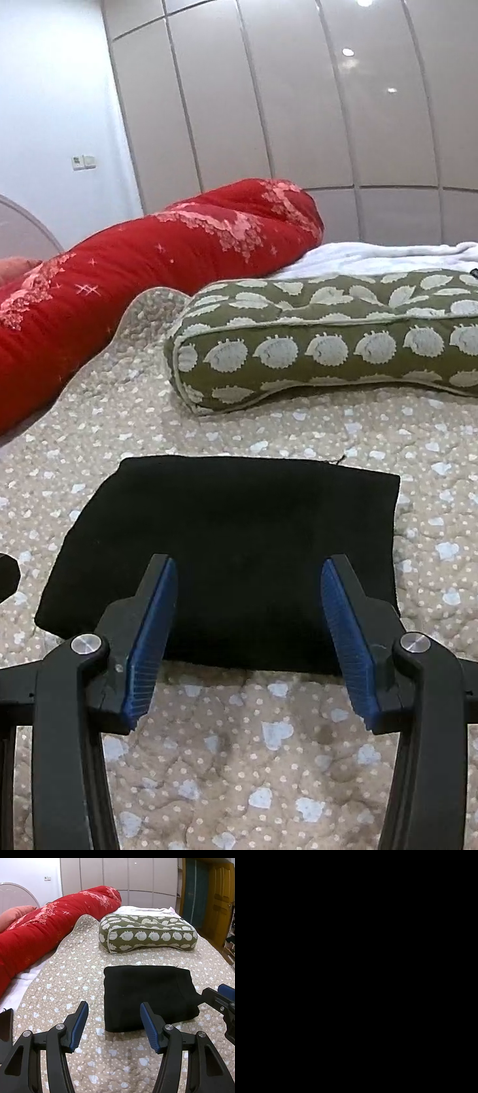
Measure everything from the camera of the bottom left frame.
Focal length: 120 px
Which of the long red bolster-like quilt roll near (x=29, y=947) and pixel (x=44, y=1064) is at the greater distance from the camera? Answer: the long red bolster-like quilt roll near (x=29, y=947)
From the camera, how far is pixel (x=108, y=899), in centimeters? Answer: 84.0 cm
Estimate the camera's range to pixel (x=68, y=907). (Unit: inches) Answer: 18.9 in
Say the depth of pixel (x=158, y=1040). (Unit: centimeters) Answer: 6.7 cm
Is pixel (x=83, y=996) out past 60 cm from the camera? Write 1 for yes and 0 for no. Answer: 0
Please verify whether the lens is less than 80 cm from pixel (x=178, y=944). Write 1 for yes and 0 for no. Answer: 1
